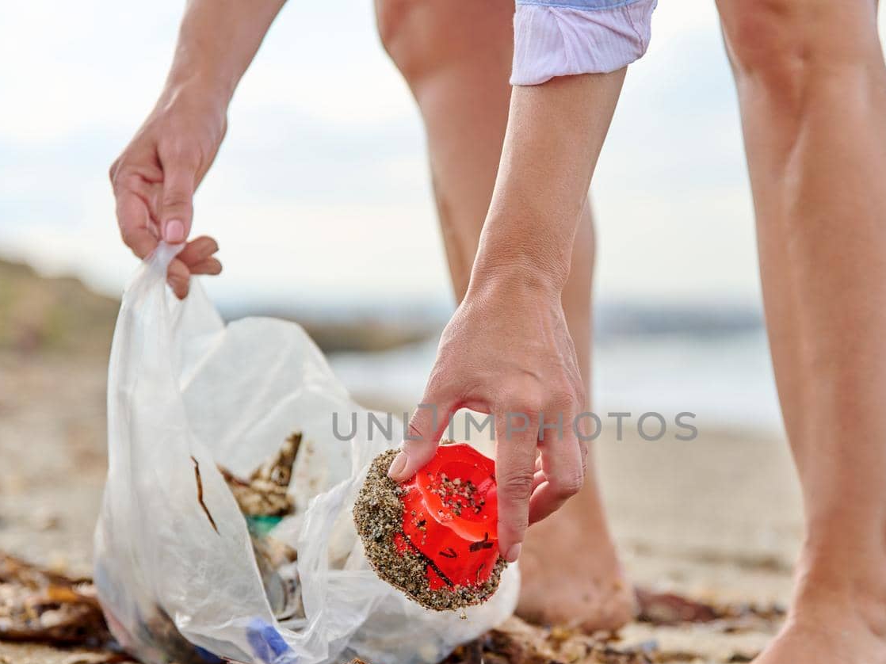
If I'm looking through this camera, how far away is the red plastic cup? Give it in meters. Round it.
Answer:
0.96 metres.
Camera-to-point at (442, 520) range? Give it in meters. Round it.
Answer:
0.97 metres.
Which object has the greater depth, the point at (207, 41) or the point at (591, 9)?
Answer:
The point at (207, 41).
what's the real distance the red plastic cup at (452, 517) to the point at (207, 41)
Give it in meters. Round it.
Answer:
0.44 metres.
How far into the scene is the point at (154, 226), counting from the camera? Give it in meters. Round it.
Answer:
1.18 metres.
